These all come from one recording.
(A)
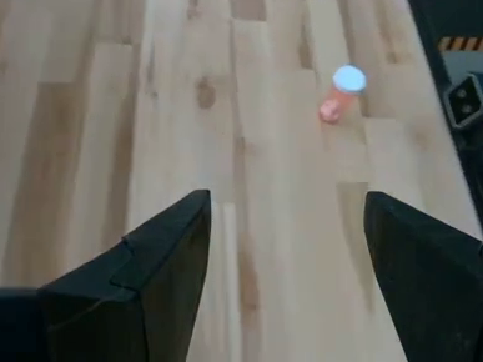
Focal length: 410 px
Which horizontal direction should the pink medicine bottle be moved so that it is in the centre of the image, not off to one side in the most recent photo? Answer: left
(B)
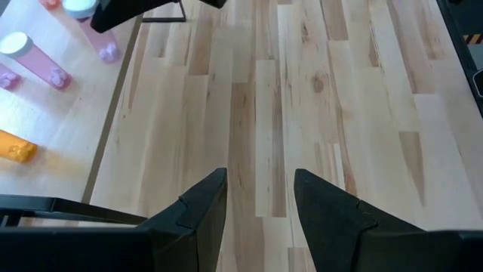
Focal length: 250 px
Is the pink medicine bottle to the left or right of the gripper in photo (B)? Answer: left
